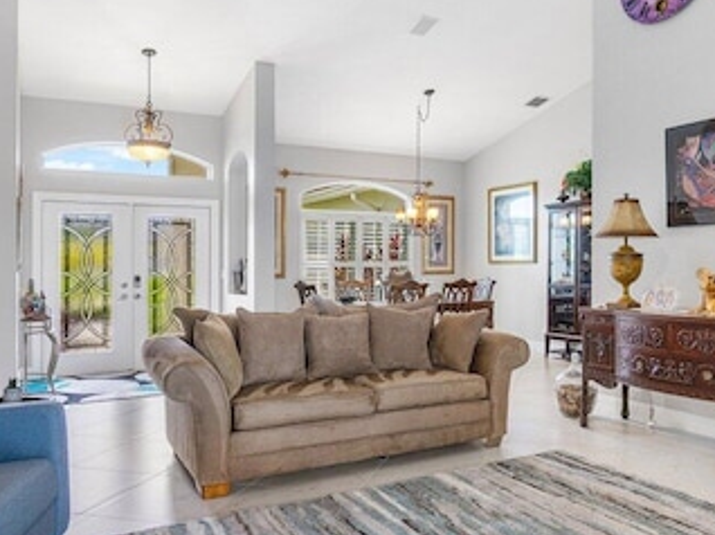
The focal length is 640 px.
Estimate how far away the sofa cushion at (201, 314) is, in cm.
352.7
